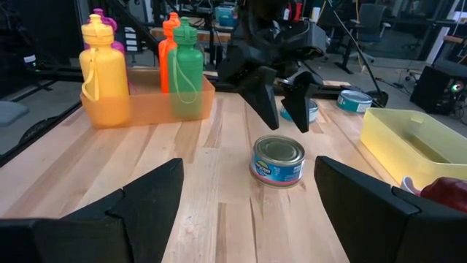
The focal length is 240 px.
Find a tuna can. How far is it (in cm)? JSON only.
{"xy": [278, 160], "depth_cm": 34.8}
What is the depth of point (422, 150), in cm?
46.2
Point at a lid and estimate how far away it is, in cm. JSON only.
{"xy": [185, 32], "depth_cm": 45.3}
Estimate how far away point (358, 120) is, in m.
0.581
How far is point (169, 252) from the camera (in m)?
0.253
